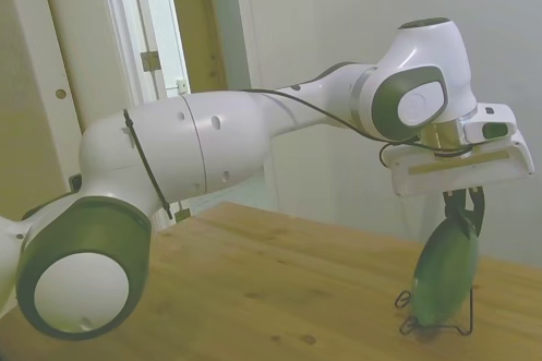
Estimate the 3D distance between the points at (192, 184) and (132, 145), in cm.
6.9
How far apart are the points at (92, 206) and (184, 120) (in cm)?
11.4
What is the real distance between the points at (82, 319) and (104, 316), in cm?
1.7
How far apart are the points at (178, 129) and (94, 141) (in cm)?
7.7
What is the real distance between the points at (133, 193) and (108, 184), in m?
0.023
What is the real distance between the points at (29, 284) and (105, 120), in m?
0.159
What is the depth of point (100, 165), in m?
0.394
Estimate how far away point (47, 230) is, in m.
0.356
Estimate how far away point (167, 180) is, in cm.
41.4
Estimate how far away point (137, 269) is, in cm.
37.0
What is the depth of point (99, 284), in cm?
34.4
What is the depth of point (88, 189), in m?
0.397
